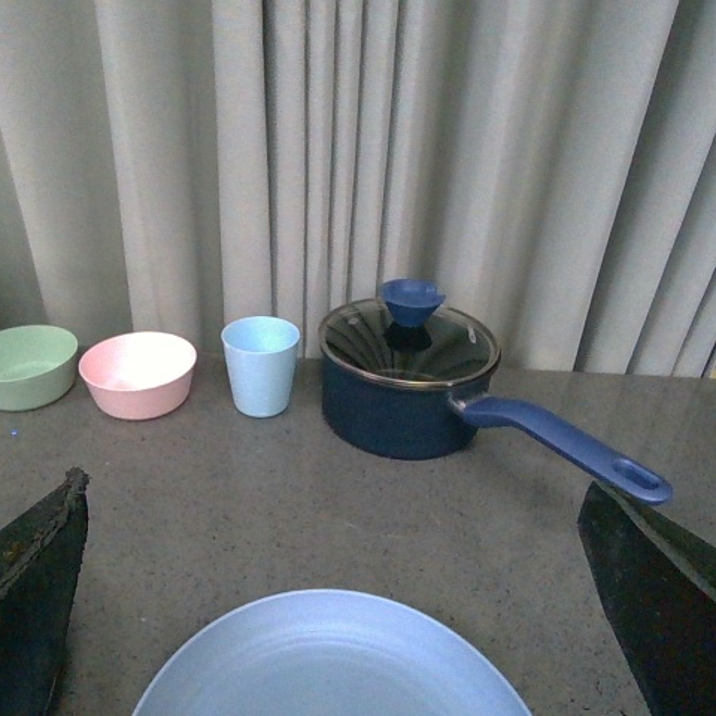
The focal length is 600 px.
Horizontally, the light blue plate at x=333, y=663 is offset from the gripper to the right.
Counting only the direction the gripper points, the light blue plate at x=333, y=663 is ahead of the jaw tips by 0.14 m.
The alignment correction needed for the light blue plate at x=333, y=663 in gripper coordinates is 0.02 m right and 0.27 m down.
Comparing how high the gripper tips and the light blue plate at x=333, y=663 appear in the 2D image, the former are higher.
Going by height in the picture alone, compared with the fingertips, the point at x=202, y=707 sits lower.
